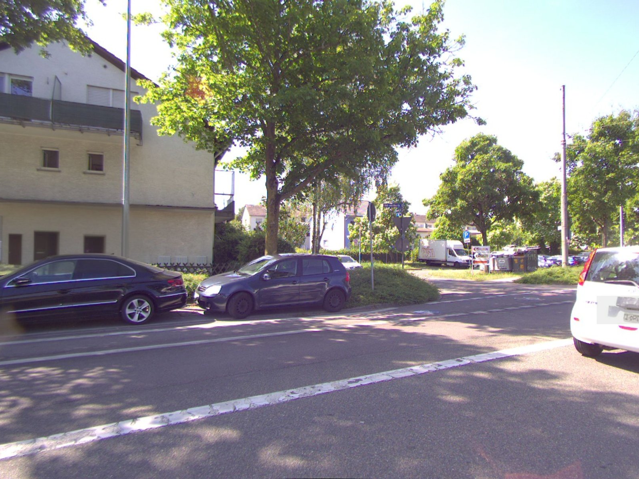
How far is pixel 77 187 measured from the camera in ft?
54.4

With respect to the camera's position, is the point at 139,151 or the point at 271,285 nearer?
the point at 271,285

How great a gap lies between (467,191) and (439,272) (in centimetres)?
568

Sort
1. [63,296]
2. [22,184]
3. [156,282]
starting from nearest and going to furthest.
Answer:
[63,296]
[156,282]
[22,184]

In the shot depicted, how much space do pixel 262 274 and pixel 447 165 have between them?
21827 mm

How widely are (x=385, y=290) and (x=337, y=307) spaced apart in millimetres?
2036

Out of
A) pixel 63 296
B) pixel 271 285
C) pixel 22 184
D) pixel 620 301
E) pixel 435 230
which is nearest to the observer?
pixel 620 301

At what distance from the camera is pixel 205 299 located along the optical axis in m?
9.21

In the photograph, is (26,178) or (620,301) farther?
(26,178)

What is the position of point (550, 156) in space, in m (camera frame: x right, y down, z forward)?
(14.87, -5.16, 25.12)

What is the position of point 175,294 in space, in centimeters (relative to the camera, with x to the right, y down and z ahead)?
(-321, 119, 887)

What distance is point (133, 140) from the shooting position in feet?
56.1

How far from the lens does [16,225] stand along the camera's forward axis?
15.8 meters

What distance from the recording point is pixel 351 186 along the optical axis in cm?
2049

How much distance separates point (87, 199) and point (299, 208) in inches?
430

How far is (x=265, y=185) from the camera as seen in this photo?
43.0 feet

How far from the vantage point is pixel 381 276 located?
13895mm

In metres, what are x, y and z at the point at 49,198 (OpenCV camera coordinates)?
(-10.27, -1.49, 15.15)

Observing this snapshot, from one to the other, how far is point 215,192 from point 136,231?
4.13 meters

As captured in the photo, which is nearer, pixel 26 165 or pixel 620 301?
pixel 620 301

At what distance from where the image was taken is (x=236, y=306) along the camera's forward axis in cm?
934

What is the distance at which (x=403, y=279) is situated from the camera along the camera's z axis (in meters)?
13.6

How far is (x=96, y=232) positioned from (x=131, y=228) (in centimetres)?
134
